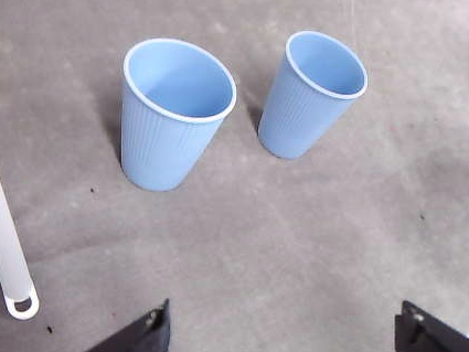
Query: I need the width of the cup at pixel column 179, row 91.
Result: 7.8 centimetres
